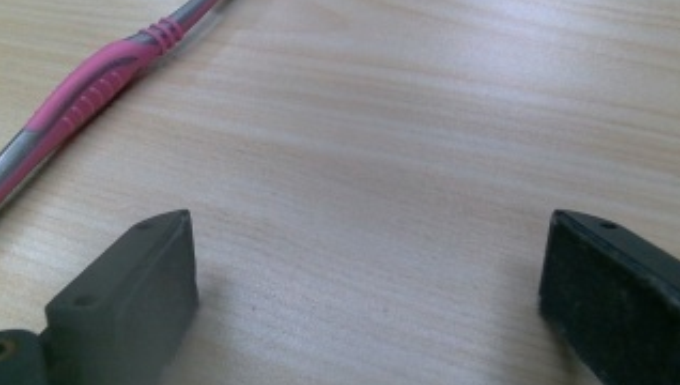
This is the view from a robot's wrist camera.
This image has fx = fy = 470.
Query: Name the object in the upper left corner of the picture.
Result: It looks like the handle of a pink and grey toothbrush.
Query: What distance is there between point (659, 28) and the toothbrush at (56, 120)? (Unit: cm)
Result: 18.1 cm
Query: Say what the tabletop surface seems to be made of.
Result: It seems to be made of light wood or a wood-effect laminate.
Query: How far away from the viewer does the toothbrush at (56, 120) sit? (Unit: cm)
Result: 11.8 cm
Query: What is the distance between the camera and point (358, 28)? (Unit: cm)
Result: 15.0 cm
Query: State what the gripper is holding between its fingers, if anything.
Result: The gripper isn't holding anything; its fingers are open with nothing between them.
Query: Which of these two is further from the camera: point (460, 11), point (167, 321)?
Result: point (460, 11)
